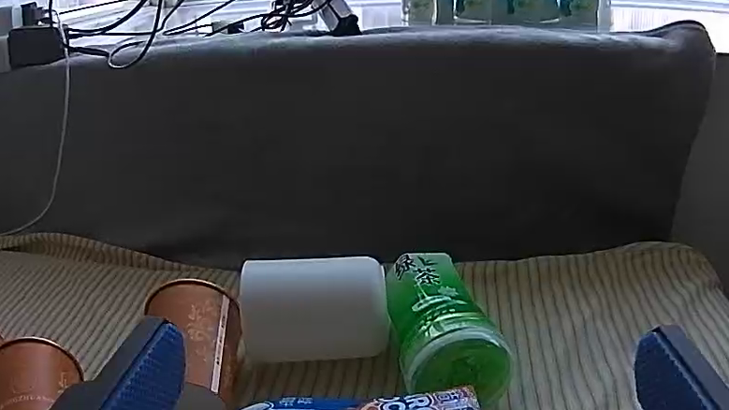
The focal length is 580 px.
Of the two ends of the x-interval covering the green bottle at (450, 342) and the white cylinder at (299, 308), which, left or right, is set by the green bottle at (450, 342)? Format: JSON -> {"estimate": "right"}
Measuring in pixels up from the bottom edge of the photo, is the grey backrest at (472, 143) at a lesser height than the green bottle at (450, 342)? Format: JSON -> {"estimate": "no"}
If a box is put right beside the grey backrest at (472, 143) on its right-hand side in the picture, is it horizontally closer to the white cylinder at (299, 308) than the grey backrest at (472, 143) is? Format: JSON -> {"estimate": "no"}
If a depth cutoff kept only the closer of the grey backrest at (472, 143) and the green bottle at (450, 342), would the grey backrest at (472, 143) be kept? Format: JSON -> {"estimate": "no"}
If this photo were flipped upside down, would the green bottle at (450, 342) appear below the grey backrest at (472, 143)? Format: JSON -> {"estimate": "no"}
